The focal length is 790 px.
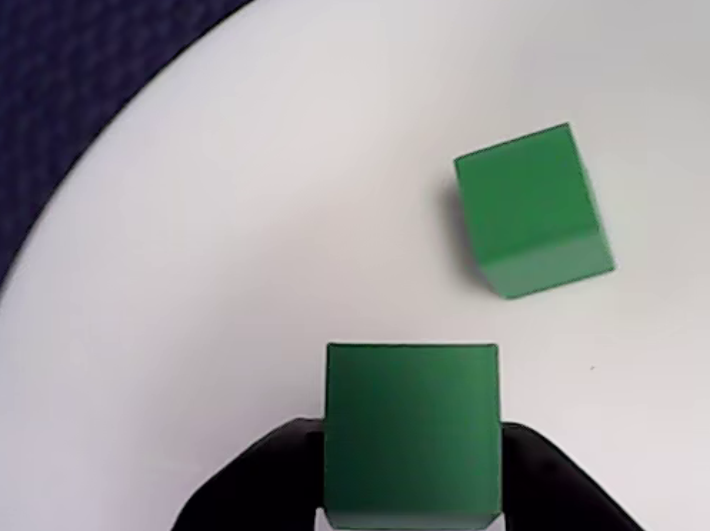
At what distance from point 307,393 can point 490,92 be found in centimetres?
8.5

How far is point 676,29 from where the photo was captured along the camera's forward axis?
0.568 ft

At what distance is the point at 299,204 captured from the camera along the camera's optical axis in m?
0.196

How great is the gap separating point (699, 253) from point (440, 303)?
59 mm

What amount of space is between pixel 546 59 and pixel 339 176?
0.195ft

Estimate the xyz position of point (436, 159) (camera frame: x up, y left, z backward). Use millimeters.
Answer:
(26, -19, -187)

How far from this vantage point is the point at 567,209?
0.144 metres

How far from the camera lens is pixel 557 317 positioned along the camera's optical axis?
0.164 meters

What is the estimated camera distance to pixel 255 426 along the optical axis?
185 millimetres

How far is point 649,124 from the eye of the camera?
16.8 centimetres

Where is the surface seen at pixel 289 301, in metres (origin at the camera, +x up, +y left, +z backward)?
(-0.009, 0.016, -0.191)

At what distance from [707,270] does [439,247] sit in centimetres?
6.2

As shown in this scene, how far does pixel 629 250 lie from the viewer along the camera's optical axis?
161 millimetres

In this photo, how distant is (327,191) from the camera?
0.195 m

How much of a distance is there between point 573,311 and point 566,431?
0.085ft

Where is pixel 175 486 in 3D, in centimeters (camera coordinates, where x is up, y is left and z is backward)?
(-5.5, 4.6, -18.7)

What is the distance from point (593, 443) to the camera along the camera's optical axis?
15.2cm
